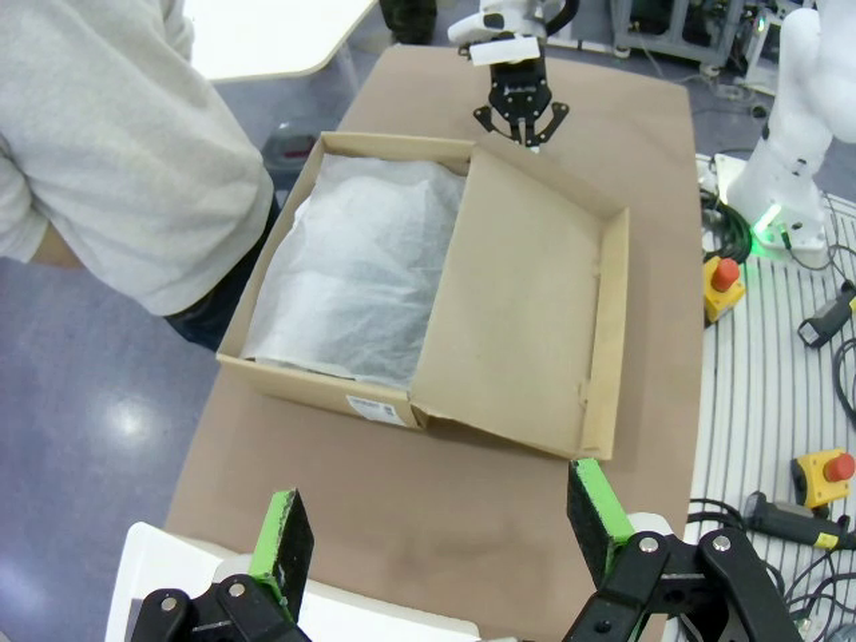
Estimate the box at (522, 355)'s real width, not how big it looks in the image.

Just about 43.9 centimetres.

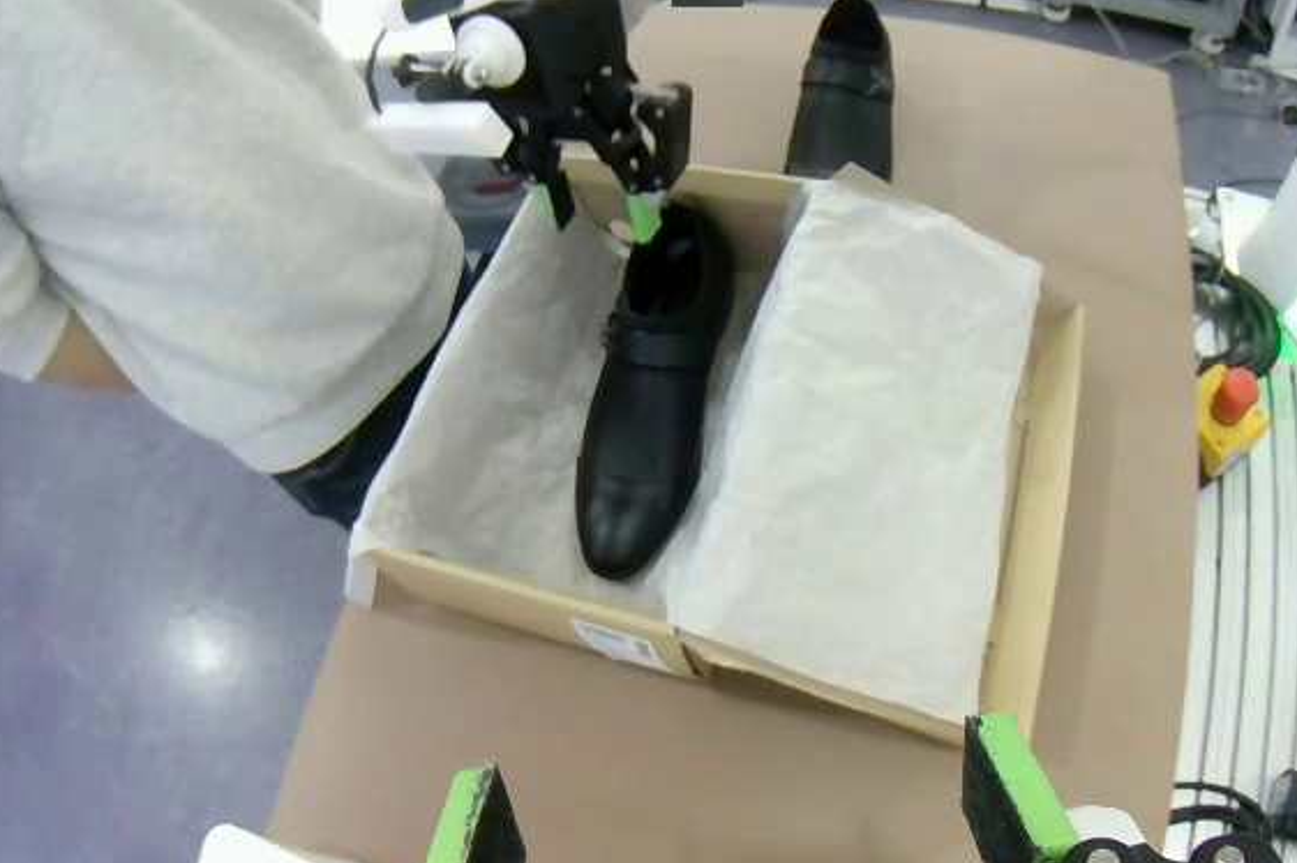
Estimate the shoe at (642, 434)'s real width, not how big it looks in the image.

Just about 7.7 centimetres.

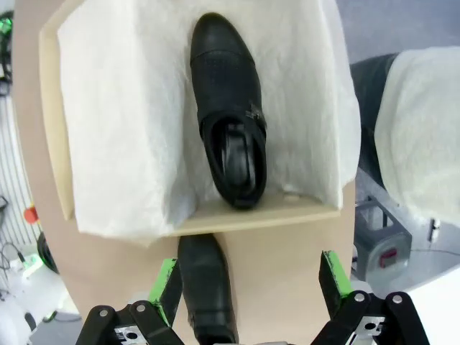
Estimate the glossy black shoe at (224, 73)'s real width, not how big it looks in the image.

Just about 7.6 centimetres.

